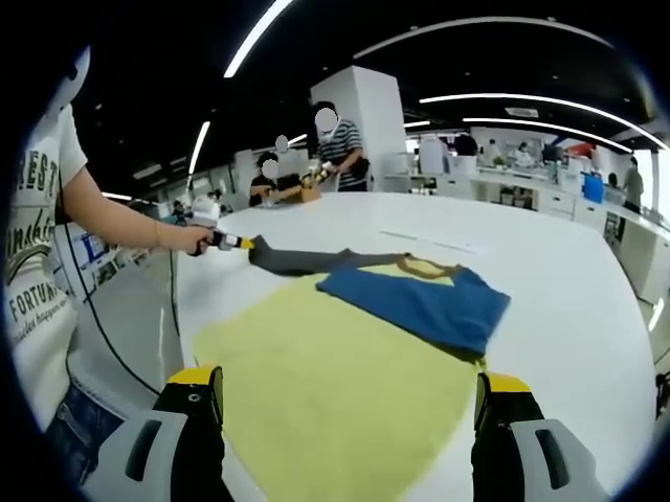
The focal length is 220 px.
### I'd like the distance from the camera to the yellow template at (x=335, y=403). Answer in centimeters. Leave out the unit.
19.2

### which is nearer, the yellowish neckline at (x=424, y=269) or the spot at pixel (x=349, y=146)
yellowish neckline at (x=424, y=269)

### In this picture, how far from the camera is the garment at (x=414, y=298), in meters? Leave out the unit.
0.312

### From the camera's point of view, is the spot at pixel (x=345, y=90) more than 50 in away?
Yep

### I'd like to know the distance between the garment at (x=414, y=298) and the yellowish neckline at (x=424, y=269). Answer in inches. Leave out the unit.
4.2

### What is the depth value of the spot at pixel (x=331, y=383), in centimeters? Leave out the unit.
21.6

